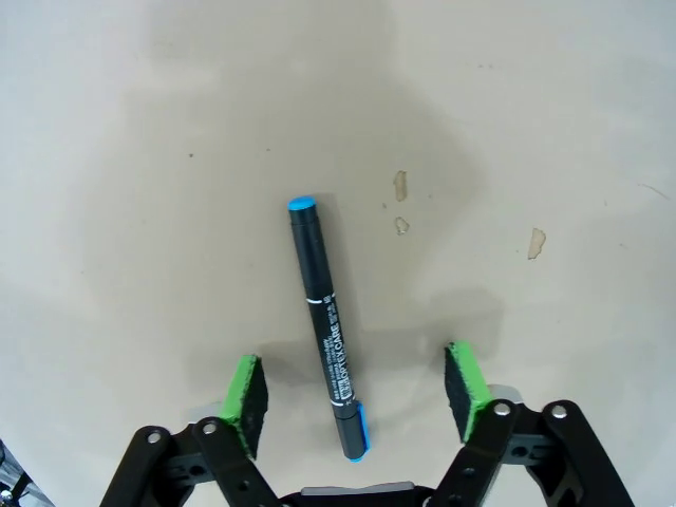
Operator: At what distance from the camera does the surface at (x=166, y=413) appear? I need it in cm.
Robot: 17.2 centimetres
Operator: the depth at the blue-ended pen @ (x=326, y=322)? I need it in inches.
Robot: 5.4 inches
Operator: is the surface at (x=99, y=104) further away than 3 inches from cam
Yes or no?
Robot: yes
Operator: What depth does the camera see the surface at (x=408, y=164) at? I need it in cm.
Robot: 12.1 centimetres
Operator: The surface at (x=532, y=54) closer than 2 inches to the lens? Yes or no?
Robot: no
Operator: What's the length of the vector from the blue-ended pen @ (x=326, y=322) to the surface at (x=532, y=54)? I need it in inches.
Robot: 4.7 inches
